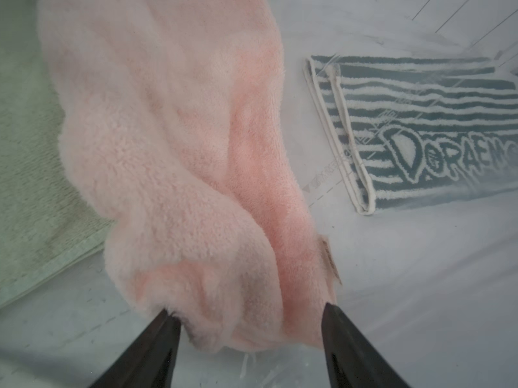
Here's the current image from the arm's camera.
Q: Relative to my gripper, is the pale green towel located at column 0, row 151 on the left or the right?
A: left
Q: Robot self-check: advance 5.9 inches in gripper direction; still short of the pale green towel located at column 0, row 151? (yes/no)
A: No.
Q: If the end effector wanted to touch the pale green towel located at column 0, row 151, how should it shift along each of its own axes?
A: Left by 6.3 inches / up by 1.9 inches / forward by 2.7 inches.
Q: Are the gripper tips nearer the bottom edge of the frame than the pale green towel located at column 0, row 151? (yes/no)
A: Yes.
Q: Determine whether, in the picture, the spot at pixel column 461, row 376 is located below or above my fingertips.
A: Below.
